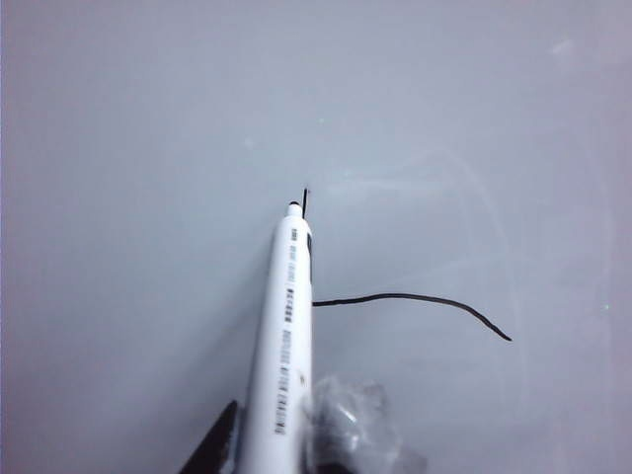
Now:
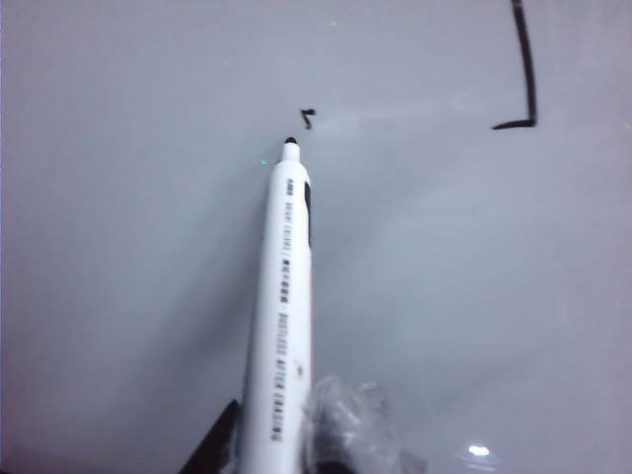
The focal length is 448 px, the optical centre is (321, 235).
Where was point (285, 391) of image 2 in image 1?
moved
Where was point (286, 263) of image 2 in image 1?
moved
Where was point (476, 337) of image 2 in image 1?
out of view
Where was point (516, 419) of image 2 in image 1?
out of view
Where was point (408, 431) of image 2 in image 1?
out of view
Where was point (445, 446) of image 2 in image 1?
out of view
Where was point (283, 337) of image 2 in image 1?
moved
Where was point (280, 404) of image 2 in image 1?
moved
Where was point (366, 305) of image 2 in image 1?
out of view
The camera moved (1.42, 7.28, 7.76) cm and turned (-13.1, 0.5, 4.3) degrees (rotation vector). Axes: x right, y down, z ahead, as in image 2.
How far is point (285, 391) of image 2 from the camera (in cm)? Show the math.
In image 1: it moved, so can't triangulate
Depth by eye ~ 8.9 cm
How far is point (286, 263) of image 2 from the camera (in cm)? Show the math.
In image 1: it moved, so can't triangulate
Depth by eye ~ 11.5 cm
